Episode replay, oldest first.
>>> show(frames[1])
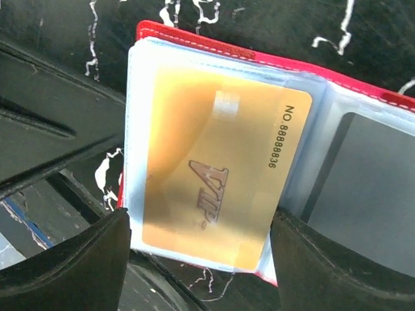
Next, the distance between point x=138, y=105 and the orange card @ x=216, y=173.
approximately 39 millimeters
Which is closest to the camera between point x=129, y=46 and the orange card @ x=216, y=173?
the orange card @ x=216, y=173
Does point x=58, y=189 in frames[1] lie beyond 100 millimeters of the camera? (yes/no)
yes
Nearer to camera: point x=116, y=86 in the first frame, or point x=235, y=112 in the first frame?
point x=235, y=112 in the first frame
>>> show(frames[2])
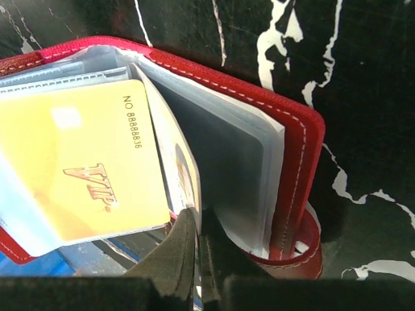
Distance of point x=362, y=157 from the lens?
approximately 91 millimeters
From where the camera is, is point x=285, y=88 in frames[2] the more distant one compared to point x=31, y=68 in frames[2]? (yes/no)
no
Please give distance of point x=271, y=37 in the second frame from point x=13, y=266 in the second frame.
approximately 641 millimeters
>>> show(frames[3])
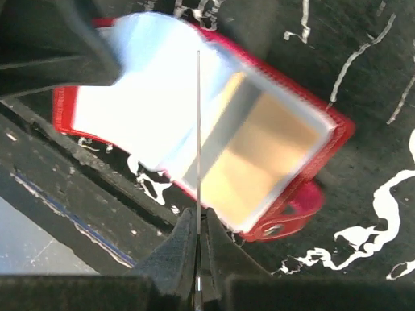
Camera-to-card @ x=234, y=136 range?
approximately 199 millimeters
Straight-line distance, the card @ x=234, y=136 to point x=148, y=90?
approximately 54 millimeters
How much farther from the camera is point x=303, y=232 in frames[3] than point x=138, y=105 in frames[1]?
90 millimeters
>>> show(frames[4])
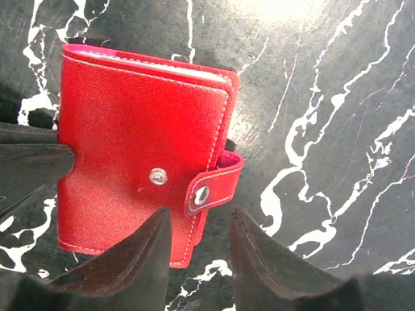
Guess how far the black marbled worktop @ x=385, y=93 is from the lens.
approximately 187 millimeters
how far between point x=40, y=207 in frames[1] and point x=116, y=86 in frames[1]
approximately 151 millimeters
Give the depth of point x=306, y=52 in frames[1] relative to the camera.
approximately 121 millimeters
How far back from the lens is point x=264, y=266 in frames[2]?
approximately 114 millimeters
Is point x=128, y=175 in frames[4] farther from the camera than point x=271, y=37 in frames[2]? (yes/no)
yes
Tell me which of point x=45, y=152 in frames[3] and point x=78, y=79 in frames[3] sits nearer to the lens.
point x=78, y=79 in frames[3]
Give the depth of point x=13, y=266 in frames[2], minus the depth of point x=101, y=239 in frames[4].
398 millimeters
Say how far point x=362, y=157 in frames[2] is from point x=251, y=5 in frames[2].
approximately 47 millimeters
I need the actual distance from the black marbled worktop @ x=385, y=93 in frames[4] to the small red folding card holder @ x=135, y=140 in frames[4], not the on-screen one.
approximately 133 millimeters
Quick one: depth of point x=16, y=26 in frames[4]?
approximately 147 millimeters
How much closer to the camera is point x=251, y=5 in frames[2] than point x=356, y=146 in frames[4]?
119 millimeters
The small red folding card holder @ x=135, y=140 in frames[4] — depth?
approximately 160 millimeters
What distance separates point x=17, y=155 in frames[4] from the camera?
approximately 139 millimeters
